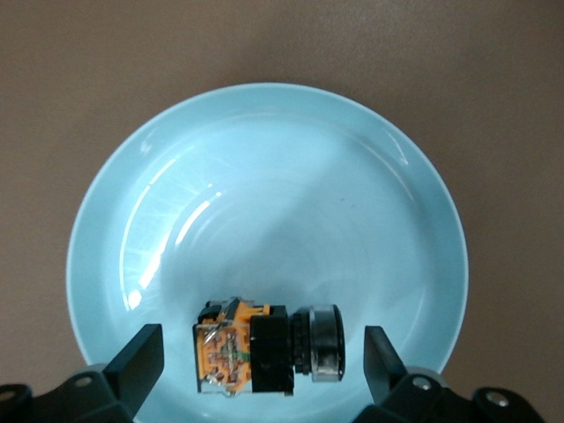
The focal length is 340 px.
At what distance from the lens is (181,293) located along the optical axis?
6.76 inches

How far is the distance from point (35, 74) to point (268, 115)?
113 mm

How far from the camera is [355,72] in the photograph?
0.17 meters

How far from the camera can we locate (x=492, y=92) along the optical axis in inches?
6.70

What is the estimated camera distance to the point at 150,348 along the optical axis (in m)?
0.14

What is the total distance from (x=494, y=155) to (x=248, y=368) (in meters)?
0.16

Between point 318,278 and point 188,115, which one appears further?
point 318,278

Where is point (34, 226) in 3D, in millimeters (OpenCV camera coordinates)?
(-126, 6, 170)

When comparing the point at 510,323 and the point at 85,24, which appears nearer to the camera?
the point at 85,24

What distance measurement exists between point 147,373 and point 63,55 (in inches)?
5.89

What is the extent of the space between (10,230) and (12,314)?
44 mm

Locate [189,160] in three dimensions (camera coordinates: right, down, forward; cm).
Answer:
(-4.5, -2.6, 16.1)

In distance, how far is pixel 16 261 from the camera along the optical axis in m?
0.17

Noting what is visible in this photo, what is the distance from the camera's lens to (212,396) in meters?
0.18

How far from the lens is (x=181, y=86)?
0.16m

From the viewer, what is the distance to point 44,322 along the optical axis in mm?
177
